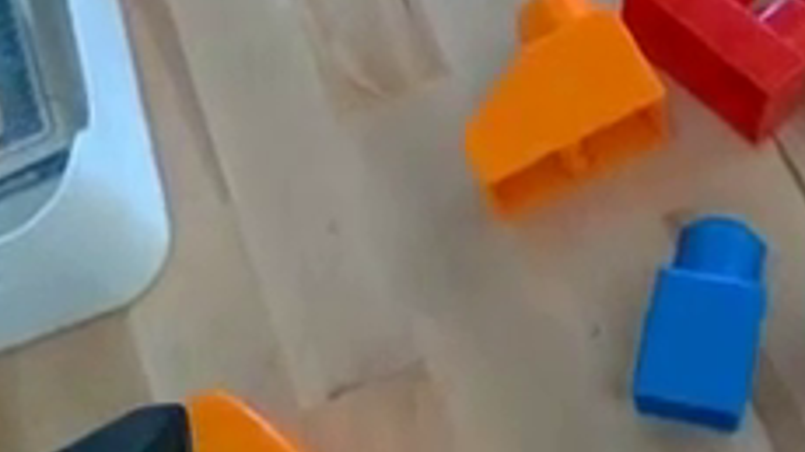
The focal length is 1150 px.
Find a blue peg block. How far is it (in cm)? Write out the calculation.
Position in the image: (687, 383)
Endpoints: (684, 420), (725, 218)
Apparent size = sqrt((725 - 684)^2 + (420 - 218)^2) = 206 px
True size ≈ 6.2 cm
Distance = focal length * true size / apparent size = 1150 * 6.2 / 206 = 34.6 cm
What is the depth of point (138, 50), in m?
0.42
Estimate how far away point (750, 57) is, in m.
0.35
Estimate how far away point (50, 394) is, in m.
0.38
